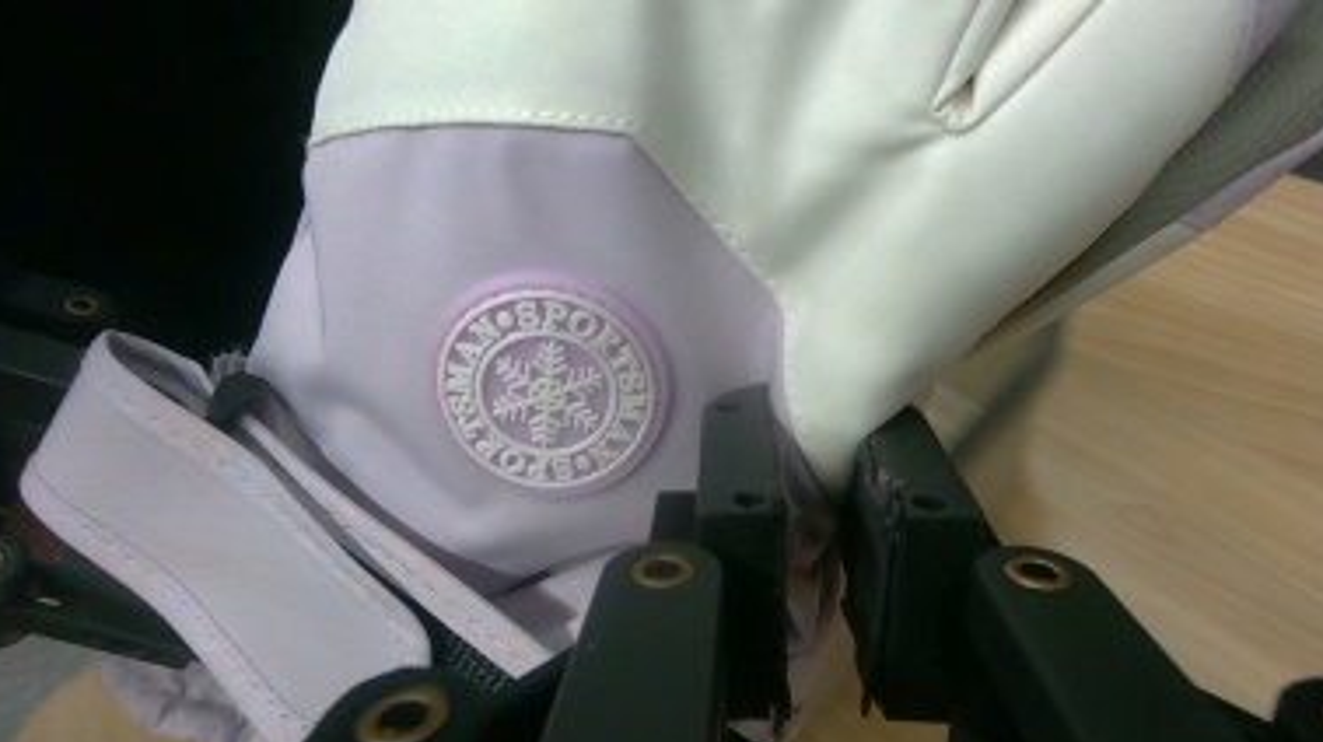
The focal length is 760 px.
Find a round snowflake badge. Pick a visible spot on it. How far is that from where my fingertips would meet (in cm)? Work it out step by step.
Where the fingertips would meet: at (790, 463), depth ≈ 11.2 cm
Round snowflake badge: at (547, 390), depth ≈ 9.4 cm
Ahead = object depth − fingertip depth = 9.4 − 11.2 = -1.8 cm
Right of the fingertips ≈ -3.1 cm
Down from the fingertips ≈ -1.0 cm
Total distance = √(ahead² + right² + down²) = √((-1.8)² + (-3.1)² + (-1.0)²) = 3.7 cm
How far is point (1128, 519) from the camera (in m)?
0.273
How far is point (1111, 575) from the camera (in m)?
0.263
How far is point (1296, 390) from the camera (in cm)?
28.6
